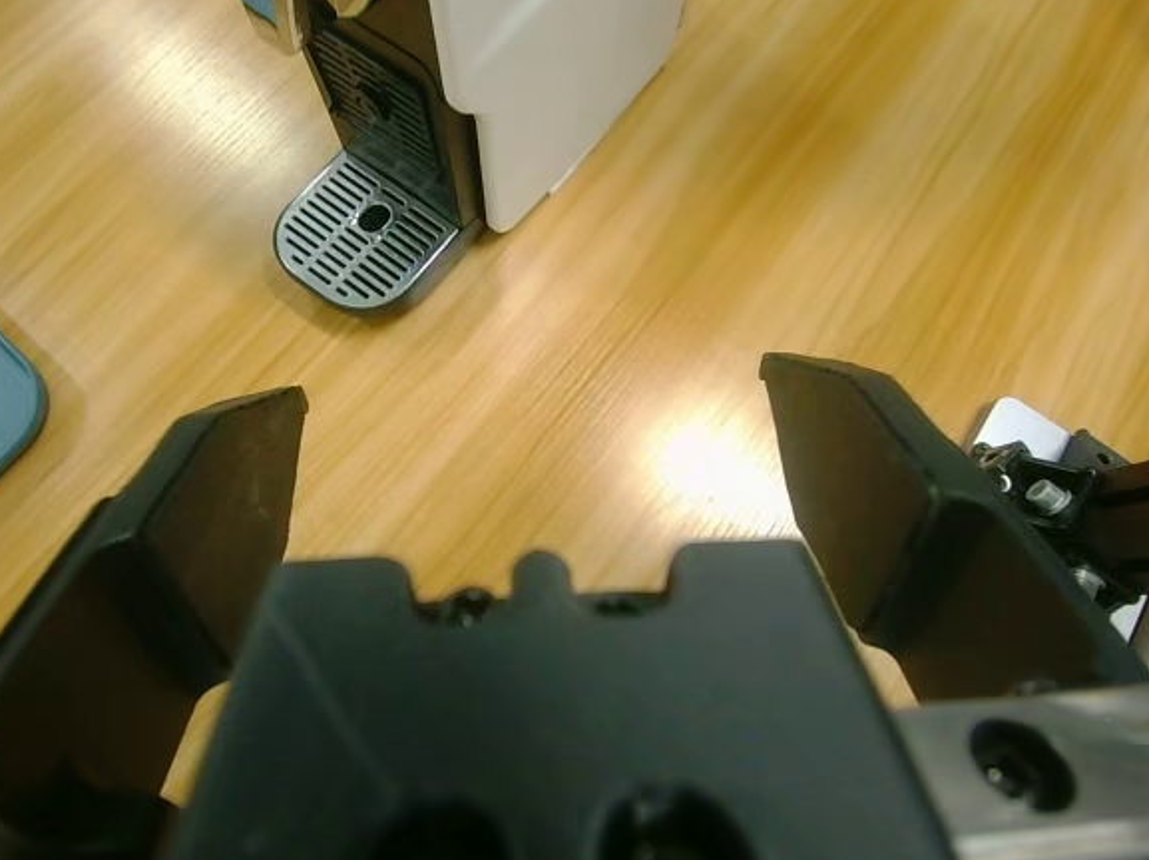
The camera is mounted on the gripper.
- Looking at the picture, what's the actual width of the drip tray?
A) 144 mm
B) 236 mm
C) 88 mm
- C
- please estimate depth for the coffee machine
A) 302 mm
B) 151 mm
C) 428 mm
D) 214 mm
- D
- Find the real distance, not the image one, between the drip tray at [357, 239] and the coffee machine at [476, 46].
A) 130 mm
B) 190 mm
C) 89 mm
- A
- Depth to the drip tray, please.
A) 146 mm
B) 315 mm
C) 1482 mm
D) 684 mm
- B
